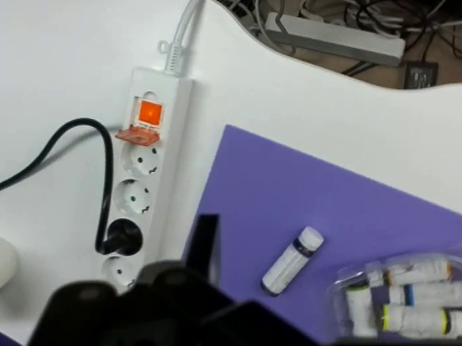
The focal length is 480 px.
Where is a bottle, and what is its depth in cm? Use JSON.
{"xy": [299, 251], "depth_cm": 47.7}
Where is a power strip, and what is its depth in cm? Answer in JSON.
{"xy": [146, 149], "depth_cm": 48.1}
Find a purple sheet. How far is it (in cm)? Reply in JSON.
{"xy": [275, 191], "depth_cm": 49.4}
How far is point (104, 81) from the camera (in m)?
0.509
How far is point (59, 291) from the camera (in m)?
0.109
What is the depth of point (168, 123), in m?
0.463
